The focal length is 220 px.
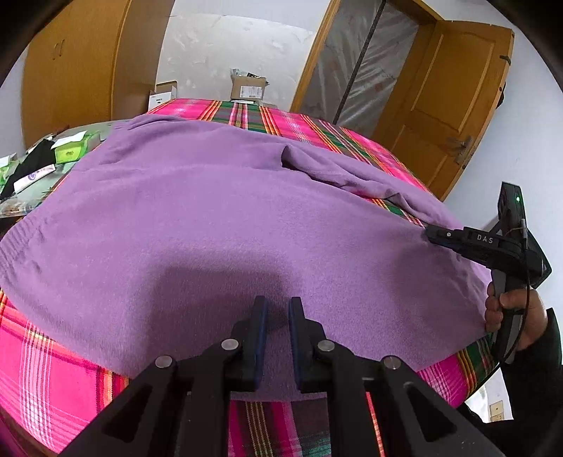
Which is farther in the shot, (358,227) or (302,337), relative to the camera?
(358,227)

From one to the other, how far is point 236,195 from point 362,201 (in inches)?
5.77

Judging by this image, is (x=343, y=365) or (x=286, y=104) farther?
(x=286, y=104)

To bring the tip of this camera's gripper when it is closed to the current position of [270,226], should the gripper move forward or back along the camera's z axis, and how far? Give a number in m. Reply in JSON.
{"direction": "forward", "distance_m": 0.044}

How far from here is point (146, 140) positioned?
8.33 inches

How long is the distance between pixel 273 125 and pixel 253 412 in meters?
0.482

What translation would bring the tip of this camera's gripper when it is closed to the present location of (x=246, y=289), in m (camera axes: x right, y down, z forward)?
(-0.020, -0.007, 0.001)

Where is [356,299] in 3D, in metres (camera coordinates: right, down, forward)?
(0.057, 0.040, 0.149)

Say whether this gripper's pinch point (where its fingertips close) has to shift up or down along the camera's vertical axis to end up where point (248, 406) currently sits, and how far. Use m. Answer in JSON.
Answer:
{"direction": "down", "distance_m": 0.047}

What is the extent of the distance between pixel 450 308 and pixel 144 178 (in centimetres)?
33.0

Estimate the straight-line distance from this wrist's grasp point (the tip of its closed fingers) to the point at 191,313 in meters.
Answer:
0.053

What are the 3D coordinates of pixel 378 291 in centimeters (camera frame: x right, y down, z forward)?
(8.1, 3.8, 16.0)

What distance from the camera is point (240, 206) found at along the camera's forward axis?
17.9cm

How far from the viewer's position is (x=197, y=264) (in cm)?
13.2

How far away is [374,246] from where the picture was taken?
198 mm

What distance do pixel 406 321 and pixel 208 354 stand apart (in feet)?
0.498

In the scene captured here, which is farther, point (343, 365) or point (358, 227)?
point (358, 227)

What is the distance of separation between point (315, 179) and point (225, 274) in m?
0.168

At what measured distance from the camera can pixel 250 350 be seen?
7.5 centimetres

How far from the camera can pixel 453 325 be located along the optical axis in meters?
0.153

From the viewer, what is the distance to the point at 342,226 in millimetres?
203

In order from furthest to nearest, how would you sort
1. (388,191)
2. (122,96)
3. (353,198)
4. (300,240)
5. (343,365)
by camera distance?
(122,96), (388,191), (353,198), (300,240), (343,365)

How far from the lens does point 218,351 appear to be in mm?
71

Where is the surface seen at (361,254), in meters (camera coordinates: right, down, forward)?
(0.074, 0.008, 0.185)

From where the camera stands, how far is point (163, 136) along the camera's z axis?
0.229m

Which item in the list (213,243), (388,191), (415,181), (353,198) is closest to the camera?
(213,243)

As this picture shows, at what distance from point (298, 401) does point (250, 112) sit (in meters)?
0.582
